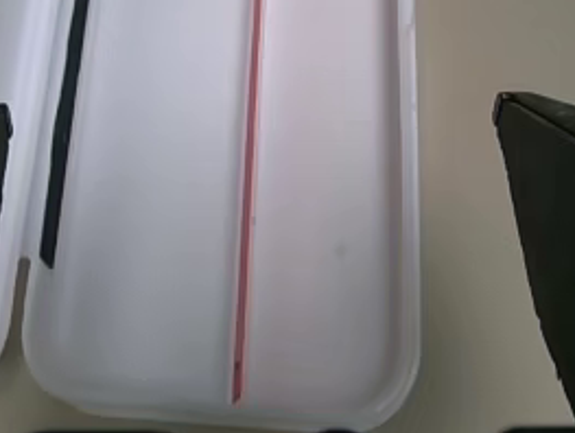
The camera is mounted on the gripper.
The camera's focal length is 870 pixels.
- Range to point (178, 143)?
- roughly 0.212 m
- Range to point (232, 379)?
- roughly 0.196 m
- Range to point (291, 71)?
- roughly 0.217 m
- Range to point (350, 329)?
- roughly 0.198 m
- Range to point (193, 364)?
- roughly 0.197 m
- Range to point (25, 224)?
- roughly 0.199 m
